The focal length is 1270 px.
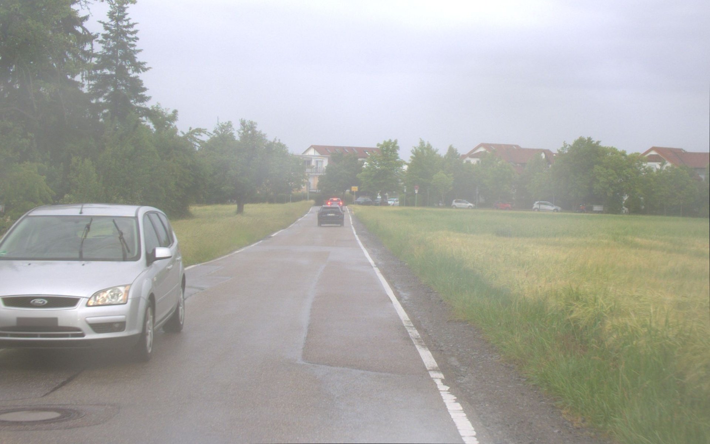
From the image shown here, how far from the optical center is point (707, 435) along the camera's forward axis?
23.2 ft

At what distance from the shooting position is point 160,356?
12339 millimetres

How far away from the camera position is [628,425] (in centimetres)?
799

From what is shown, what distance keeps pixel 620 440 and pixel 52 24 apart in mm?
18441

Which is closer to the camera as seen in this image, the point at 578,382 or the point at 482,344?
the point at 578,382

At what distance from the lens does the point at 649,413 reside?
7.85m

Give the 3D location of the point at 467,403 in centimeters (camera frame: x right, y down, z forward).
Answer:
(90, 145, 995)

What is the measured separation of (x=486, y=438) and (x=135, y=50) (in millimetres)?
73755

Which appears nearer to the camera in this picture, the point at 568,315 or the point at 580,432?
the point at 580,432

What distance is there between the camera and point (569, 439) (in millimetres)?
8282

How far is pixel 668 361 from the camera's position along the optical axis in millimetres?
8936

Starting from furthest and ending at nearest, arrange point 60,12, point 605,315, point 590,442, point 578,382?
point 60,12 > point 605,315 > point 578,382 > point 590,442

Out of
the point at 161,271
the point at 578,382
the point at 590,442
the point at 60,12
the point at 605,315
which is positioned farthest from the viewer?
the point at 60,12

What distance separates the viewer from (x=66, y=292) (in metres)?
11.8

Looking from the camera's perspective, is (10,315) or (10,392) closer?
(10,392)

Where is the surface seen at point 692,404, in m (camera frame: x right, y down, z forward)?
(2.22, 1.21, 8.28)

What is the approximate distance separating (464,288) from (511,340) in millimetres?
7060

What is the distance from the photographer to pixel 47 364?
38.7 ft

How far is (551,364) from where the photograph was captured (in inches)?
417

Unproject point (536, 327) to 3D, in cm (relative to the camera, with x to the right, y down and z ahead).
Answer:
(191, 114, 1315)

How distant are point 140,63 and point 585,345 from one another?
2766 inches

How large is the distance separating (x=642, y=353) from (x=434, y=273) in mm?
16772

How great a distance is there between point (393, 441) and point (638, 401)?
162cm
